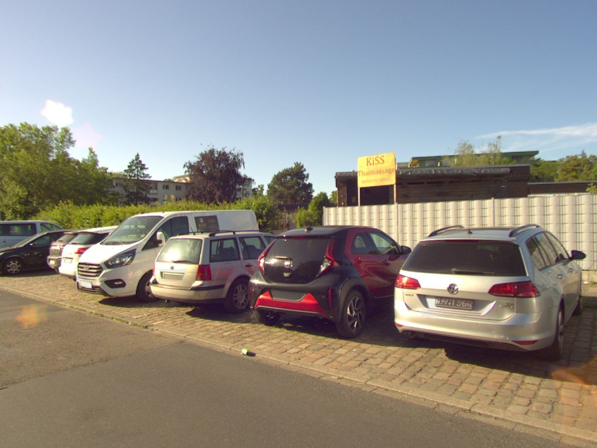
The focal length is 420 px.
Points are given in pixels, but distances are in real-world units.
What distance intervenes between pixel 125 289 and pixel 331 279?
16.1 ft

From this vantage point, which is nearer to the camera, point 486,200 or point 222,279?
point 222,279

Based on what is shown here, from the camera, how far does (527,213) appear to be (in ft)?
33.9

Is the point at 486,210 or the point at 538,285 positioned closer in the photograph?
the point at 538,285

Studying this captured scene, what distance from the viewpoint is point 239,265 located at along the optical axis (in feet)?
24.8

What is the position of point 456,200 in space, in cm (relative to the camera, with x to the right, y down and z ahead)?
(493, -70, 1360)

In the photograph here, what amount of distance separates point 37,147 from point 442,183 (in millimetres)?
30652

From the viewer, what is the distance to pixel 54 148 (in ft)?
116

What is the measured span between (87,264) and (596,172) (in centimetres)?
6272

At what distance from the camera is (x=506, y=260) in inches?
177

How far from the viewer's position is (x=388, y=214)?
12.5 m

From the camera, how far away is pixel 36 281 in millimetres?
12928

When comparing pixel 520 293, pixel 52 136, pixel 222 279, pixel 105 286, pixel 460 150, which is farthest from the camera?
pixel 460 150

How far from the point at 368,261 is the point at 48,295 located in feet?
27.1

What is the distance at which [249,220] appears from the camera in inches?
459

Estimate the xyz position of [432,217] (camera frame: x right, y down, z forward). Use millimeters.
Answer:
(3610, -159, 11711)

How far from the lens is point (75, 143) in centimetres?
3482

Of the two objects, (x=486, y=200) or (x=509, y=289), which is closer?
(x=509, y=289)

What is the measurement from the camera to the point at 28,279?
13462 mm

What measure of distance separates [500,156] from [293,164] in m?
33.9

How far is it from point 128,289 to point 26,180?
29.3 m

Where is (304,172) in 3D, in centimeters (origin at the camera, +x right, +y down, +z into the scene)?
(102, -924, 7844)

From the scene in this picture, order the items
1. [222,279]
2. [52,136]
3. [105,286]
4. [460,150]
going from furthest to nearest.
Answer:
[460,150] → [52,136] → [105,286] → [222,279]
